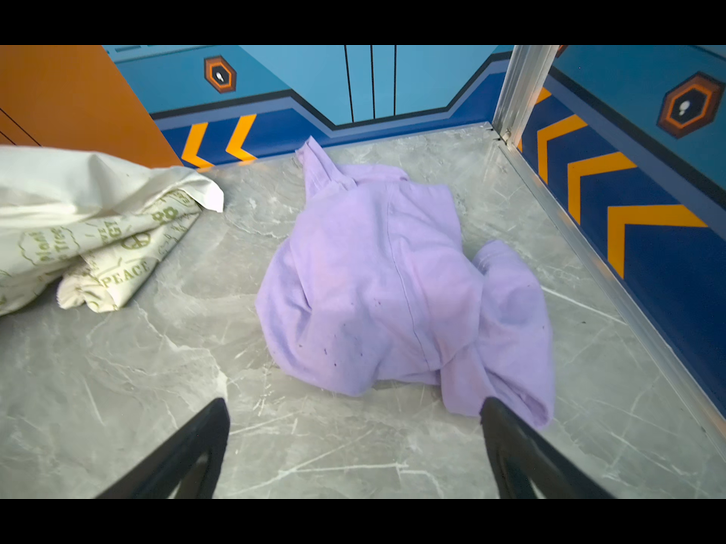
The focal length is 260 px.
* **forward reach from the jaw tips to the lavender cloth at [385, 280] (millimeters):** 117
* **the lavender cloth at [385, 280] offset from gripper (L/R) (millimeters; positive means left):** -26
